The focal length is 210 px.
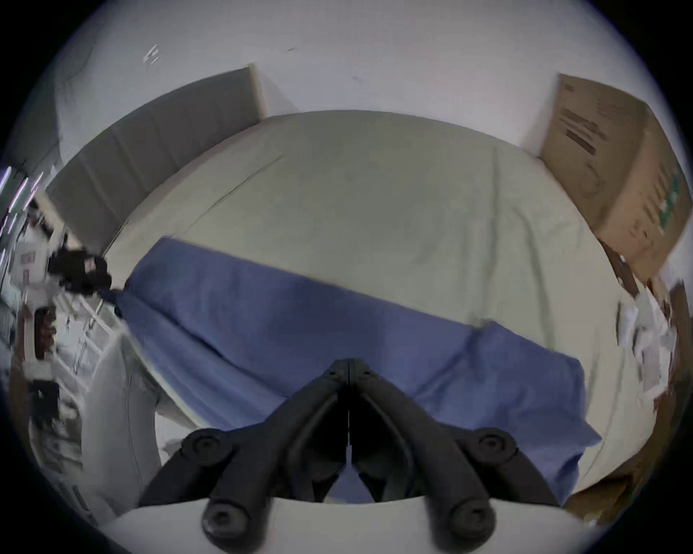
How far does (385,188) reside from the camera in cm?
32.0

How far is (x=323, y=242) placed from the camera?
0.254 m

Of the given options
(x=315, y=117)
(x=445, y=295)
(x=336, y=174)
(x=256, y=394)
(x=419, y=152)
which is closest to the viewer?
(x=256, y=394)

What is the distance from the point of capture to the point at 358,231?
262 millimetres

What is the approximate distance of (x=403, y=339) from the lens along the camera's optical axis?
179mm

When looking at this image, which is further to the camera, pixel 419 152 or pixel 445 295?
pixel 419 152

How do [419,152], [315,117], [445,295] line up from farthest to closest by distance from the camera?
1. [315,117]
2. [419,152]
3. [445,295]

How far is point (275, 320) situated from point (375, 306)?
0.102 metres

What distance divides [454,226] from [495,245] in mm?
66

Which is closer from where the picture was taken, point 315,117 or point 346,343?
point 346,343

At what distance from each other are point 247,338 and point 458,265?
0.248 m

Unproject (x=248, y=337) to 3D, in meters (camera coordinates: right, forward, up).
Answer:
(-0.099, 0.187, -0.061)

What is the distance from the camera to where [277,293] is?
215 millimetres

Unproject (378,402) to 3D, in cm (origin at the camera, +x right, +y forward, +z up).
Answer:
(1.2, 6.6, -4.6)

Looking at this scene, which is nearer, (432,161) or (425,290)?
(425,290)

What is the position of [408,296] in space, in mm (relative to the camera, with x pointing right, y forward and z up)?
(64, 204, -20)

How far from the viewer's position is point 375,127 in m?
0.549

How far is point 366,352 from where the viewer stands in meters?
0.174

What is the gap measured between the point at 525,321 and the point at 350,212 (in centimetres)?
26.9

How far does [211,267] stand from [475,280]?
1.114 ft

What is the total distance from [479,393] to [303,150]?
574 millimetres

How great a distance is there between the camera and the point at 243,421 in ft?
0.445

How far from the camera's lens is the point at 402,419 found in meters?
0.055
